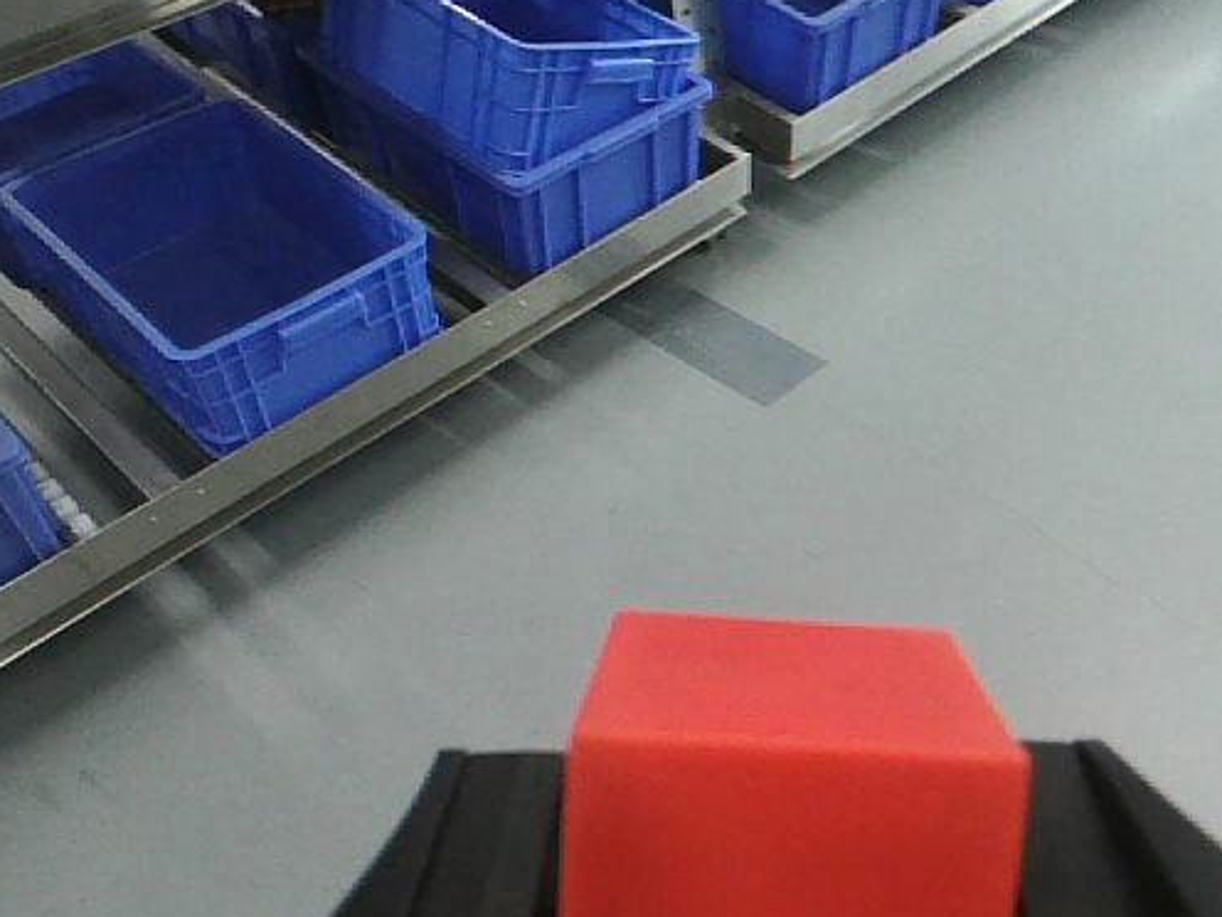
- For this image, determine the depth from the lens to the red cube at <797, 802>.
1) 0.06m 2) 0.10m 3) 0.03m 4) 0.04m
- 2) 0.10m
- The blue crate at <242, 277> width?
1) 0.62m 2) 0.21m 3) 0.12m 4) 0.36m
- 4) 0.36m
